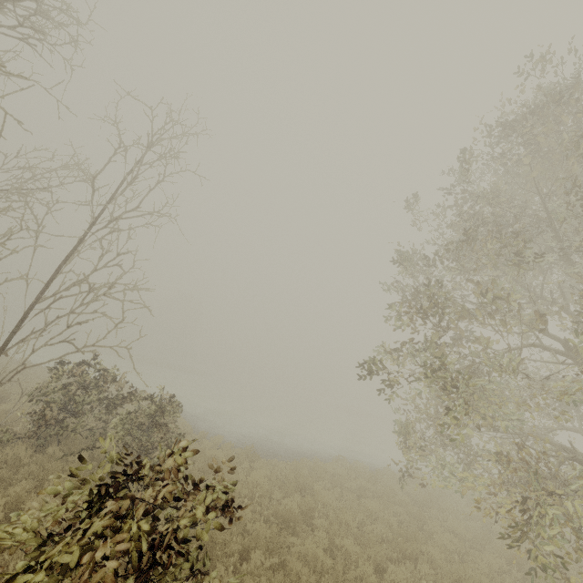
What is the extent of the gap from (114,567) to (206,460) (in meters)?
9.50

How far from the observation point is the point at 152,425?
28.8ft

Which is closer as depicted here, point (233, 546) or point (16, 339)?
point (233, 546)

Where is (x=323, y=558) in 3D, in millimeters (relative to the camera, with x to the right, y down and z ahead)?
(644, 5324, 5805)

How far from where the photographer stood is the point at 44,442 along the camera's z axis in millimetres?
8398

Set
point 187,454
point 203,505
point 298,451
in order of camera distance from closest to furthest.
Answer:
point 187,454 → point 203,505 → point 298,451

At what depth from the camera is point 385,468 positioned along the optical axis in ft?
49.4

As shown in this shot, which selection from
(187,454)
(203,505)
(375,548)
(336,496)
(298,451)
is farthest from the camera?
(298,451)

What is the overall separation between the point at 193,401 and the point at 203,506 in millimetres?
25583

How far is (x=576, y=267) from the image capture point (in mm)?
7281

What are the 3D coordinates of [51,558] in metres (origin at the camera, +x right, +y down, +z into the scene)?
(-1.48, 1.65, 1.80)

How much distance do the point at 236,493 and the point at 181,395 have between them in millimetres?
21476

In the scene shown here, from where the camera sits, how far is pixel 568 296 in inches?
475

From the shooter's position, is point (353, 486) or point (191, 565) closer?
point (191, 565)

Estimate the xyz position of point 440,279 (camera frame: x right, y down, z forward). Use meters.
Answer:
(5.00, -0.41, 9.78)

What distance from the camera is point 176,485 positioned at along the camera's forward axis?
2.38 m

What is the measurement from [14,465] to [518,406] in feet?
39.7

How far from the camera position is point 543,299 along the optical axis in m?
8.97

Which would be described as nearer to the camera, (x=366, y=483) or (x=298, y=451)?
(x=366, y=483)
